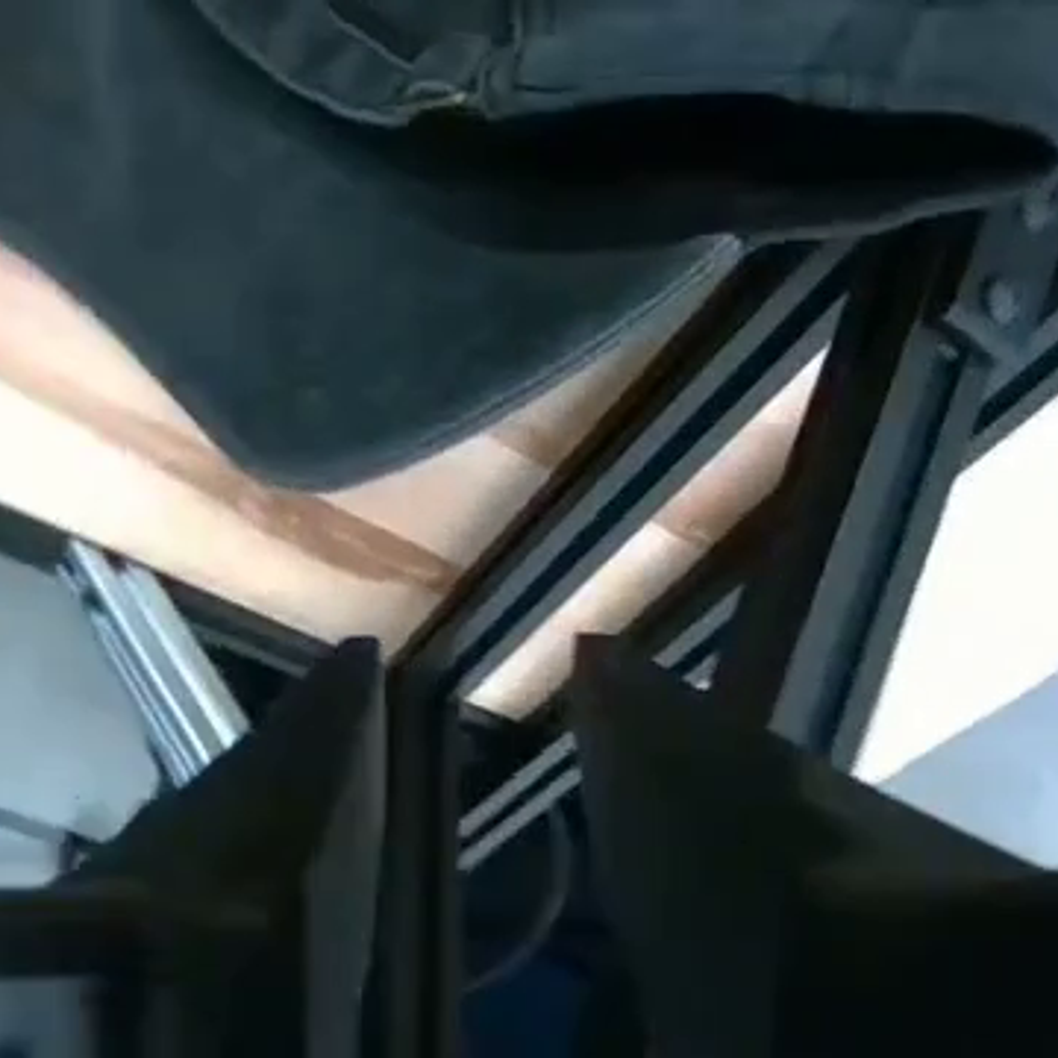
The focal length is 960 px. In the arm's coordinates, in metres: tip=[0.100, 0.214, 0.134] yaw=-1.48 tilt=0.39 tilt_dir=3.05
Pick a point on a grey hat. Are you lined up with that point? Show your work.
Grey hat: at (371, 201)
Where the gripper would land: (500, 284)
Error right in the picture ≈ -0.027 m
Error up in the picture ≈ 0.006 m
Picture right, in the arm's axes = (cos(yaw), sin(yaw)) = (cos(-1.48), sin(-1.48)) = (0.091, -0.996)
Picture up, in the arm's axes = (-sin(yaw), cos(yaw)) = (0.996, 0.091)
Move = error right · picture right + error up · picture up = -0.027 · (0.091, -0.996) + 0.006 · (0.996, 0.091) = (0.004, 0.027) m
Target = tip + move = (0.100, 0.214) + (0.004, 0.027) = (0.104, 0.241) m
Distance to move = √(0.004² + 0.027²) = 0.027 m
Lined up (within 0.02 m)? 0.027 ≥ 0.02, so no
